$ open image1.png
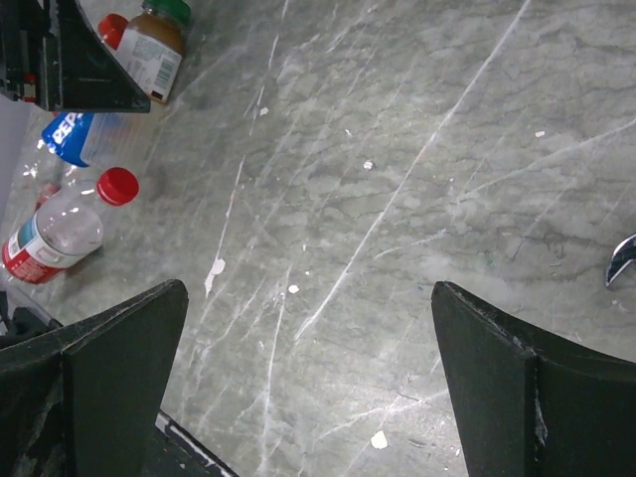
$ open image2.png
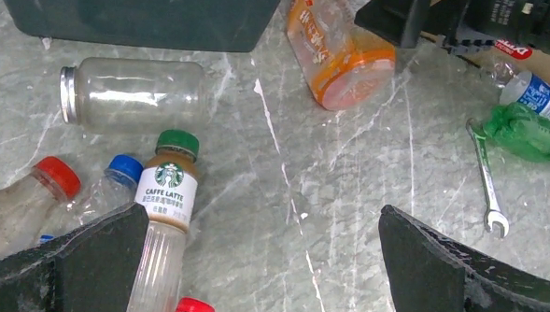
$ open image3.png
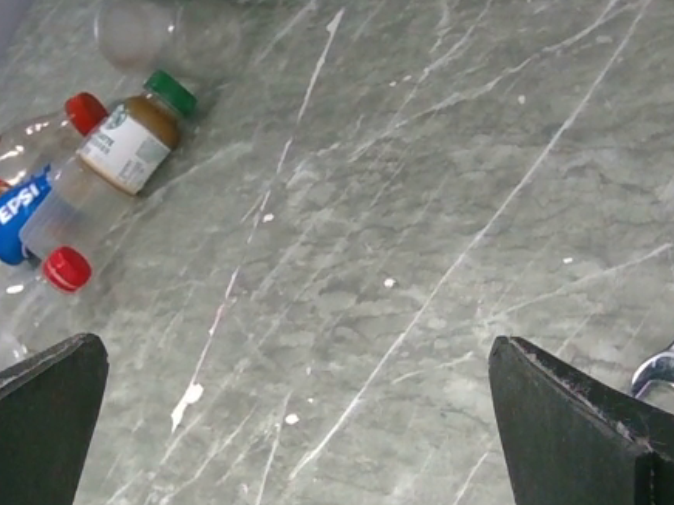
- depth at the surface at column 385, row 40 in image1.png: 27.6 cm
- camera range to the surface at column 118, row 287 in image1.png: 42.4 cm
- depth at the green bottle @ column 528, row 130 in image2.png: 52.6 cm
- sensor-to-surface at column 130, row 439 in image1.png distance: 10.9 cm
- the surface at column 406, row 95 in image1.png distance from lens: 26.0 cm
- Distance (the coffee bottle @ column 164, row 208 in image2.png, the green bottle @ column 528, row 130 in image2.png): 47.2 cm
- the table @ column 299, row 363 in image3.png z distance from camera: 39.2 cm
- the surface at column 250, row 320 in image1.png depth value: 31.0 cm
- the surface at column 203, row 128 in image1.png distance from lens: 38.0 cm
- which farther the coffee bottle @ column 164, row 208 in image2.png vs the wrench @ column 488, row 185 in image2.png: The wrench
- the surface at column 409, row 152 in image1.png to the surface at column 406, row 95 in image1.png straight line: 3.7 cm
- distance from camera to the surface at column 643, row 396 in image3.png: 29.2 cm
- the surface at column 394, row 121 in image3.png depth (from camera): 43.5 cm
